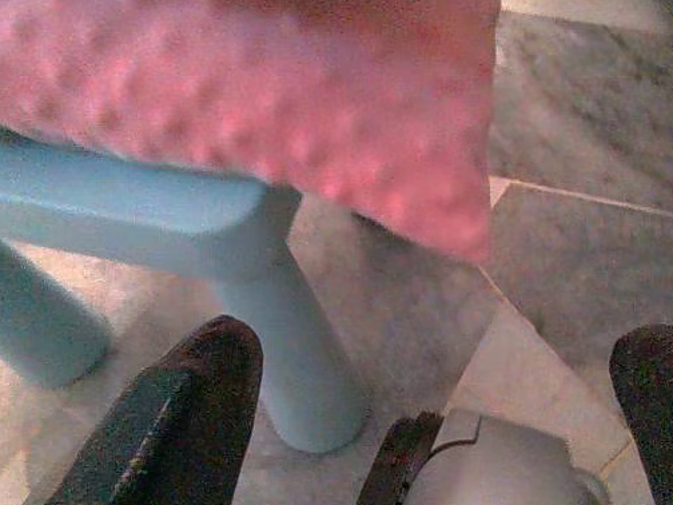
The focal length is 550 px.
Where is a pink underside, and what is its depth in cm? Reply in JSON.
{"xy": [273, 92], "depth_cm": 18.6}
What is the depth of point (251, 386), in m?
0.096
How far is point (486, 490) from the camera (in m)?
0.153
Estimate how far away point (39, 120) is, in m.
0.209
